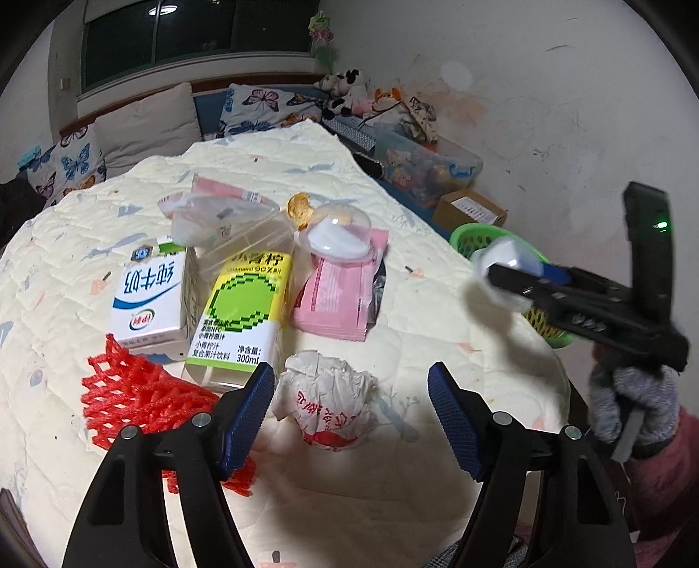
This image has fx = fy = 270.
Query: Check which of pixel (510,289) and pixel (363,85) is farther from the camera.
Result: Pixel (363,85)
Query: Check which of pixel (385,409) and pixel (536,210) is farther from the camera.
Result: Pixel (536,210)
Query: Check which of pixel (264,234) and pixel (228,414) is farther from the camera.
Result: Pixel (264,234)
Query: What's the range from the camera to pixel (295,115)? No need to be exact. Don't use digits.
Result: One hundred twenty-six centimetres
